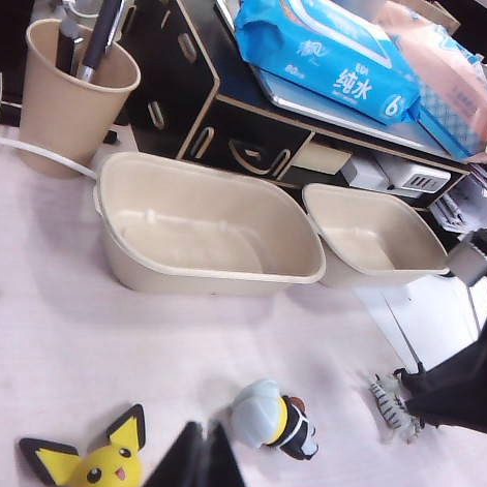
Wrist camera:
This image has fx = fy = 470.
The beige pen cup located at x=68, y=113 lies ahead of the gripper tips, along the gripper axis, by 25 centimetres.
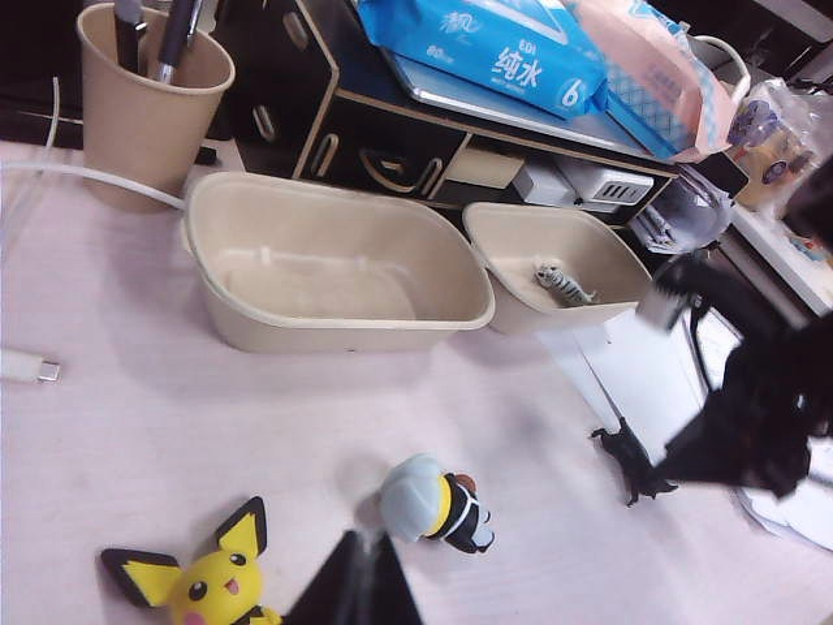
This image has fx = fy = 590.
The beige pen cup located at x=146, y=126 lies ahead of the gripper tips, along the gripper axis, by 25 centimetres.
